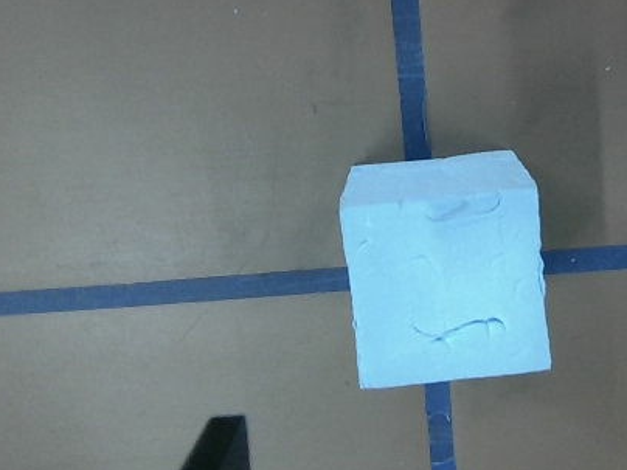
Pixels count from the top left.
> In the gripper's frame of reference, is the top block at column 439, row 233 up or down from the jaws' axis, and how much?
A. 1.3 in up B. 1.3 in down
A.
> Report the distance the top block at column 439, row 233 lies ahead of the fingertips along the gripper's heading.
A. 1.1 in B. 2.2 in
B.
